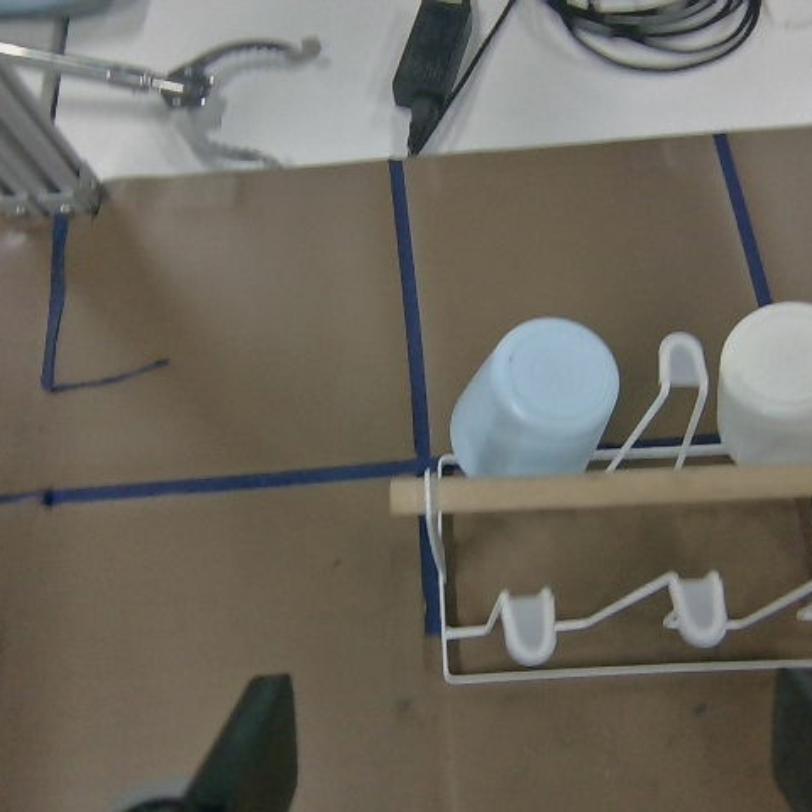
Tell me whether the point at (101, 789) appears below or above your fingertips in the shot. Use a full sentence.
In the shot, the point at (101, 789) is below the fingertips.
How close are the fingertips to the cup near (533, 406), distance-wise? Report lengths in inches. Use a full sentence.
The cup near (533, 406) is located 7.2 in from the end effector's fingertips.
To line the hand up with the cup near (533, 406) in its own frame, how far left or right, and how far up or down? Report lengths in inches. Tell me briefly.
Go 0.5 in right and 1.5 in up.
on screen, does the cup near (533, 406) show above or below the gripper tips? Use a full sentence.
The cup near (533, 406) appears above the gripper tips in the photo.
